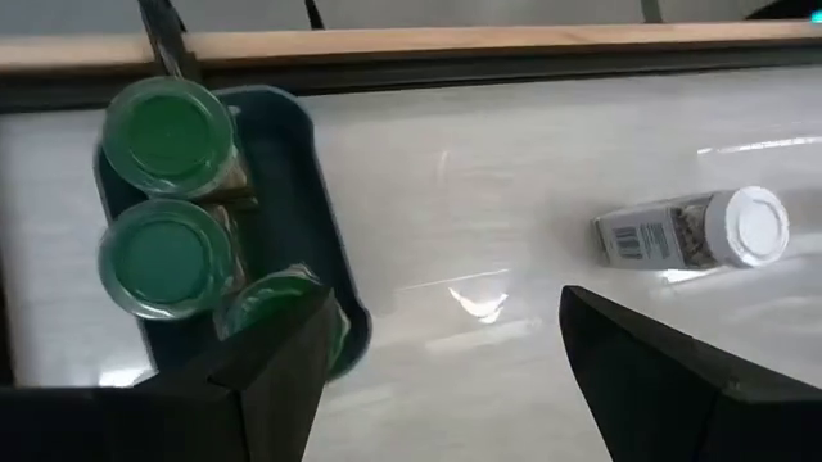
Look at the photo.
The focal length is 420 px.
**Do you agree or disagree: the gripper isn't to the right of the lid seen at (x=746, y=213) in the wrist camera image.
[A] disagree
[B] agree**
B

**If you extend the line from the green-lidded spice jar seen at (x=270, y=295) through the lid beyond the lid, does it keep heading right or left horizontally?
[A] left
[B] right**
B

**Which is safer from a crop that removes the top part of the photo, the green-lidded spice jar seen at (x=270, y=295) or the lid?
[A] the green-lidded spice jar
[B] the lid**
A

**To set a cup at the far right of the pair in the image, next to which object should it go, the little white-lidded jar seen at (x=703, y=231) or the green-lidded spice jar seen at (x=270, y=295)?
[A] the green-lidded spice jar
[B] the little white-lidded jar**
B

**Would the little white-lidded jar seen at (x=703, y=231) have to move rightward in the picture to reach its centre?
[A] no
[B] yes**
A

